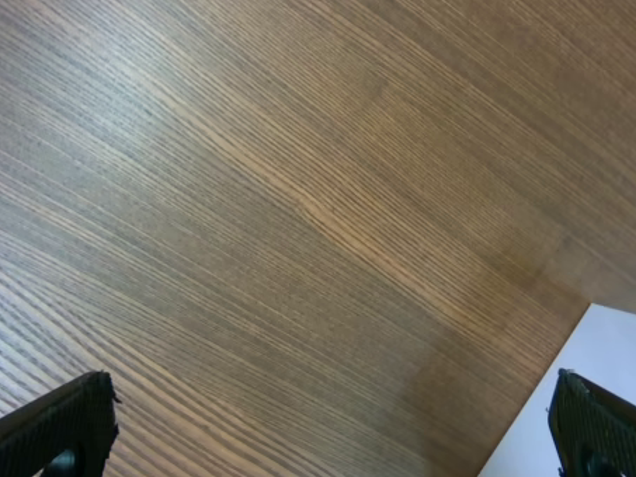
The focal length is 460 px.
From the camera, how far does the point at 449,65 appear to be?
0.289 m

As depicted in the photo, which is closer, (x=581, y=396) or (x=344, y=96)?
(x=581, y=396)

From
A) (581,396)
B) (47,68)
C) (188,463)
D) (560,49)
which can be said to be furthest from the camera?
(560,49)

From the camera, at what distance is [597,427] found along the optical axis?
7.7 centimetres

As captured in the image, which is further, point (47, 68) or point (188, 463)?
point (188, 463)

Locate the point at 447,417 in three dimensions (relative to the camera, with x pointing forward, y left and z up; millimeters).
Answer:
(302, -87, -120)

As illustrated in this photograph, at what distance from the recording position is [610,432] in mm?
73

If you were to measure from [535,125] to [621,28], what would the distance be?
0.098m

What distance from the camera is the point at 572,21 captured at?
0.991 ft

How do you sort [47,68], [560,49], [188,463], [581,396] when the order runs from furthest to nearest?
[560,49] → [188,463] → [47,68] → [581,396]

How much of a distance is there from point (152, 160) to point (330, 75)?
11.7 centimetres

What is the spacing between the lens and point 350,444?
0.960 feet

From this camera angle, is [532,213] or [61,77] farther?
[532,213]

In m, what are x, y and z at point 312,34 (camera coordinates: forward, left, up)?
(0.274, 0.003, 0.124)

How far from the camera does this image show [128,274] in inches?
10.43

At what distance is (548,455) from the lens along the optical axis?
270 mm

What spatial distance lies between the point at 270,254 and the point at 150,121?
0.336ft

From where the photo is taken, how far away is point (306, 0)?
27.3cm

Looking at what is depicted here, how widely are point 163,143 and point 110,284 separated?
0.086 m

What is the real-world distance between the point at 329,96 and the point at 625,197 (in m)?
0.224

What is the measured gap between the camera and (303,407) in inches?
11.26

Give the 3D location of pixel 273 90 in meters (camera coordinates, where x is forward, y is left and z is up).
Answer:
(0.272, 0.027, 0.088)

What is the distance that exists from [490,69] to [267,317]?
21.6 centimetres
